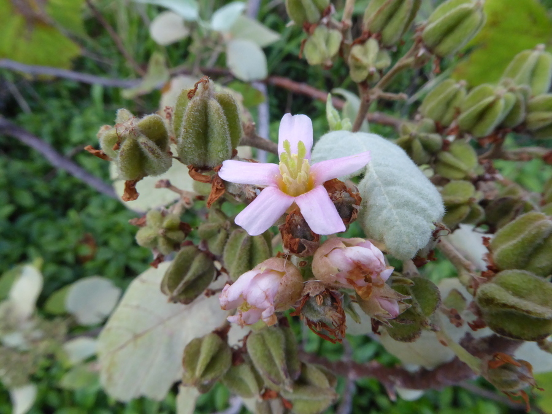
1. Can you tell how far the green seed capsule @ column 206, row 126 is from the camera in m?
Around 0.087 metres
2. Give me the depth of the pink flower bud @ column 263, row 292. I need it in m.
Around 0.076 metres
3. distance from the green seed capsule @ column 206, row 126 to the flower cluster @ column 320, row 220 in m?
Around 0.028 metres
